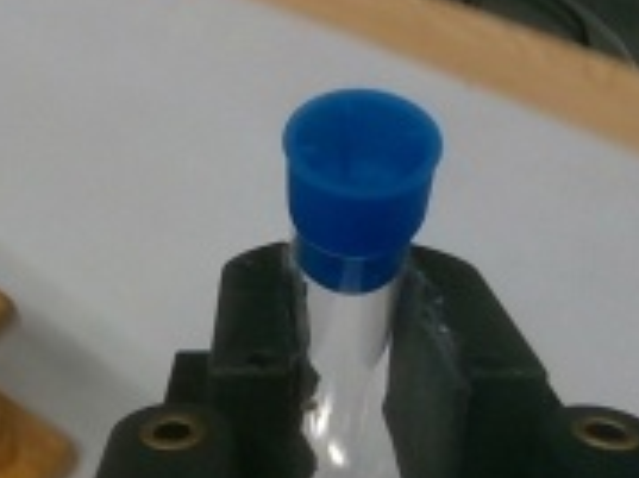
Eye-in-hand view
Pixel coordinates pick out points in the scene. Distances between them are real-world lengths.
the spot at pixel column 455, row 205 ↔ the spot at pixel column 1, row 244 distance: 19.4 centimeters
camera range gap the spot at pixel column 162, row 30 over the blue-capped tube at column 362, row 208: 36.3 centimeters
line length the blue-capped tube at column 362, row 208 to the spot at pixel column 273, row 41: 37.3 centimeters
distance the spot at pixel column 255, row 219 to the spot at pixel column 547, row 205: 12.6 centimeters
the spot at pixel column 1, row 244 depth estimate: 31.8 centimeters
the spot at pixel column 547, row 205 z-depth: 34.1 centimeters
deeper object, the spot at pixel column 273, row 41 vs the spot at pixel column 255, row 219: the spot at pixel column 273, row 41
front-most of the spot at pixel column 473, row 58, the spot at pixel column 455, row 205: the spot at pixel column 455, row 205
